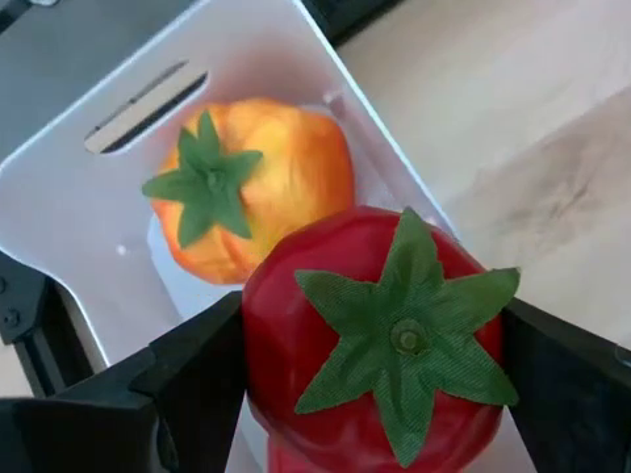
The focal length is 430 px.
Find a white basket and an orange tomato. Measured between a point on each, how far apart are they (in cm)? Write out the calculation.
White basket: pixel (50, 184), depth ≈ 15.9 cm
Orange tomato: pixel (246, 185), depth ≈ 14.3 cm
Difference in the image plane ≈ 7.7 cm
Depth difference = 15.9 - 14.3 = 1.6 cm
Distance = sqrt(difference in the image plane^2 + depth difference^2) = sqrt(7.7^2 + 1.6^2) = 7.9 cm
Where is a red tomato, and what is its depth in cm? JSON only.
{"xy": [372, 335], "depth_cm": 7.9}
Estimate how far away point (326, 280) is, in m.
0.078
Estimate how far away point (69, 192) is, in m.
0.165
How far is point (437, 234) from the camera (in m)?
0.086
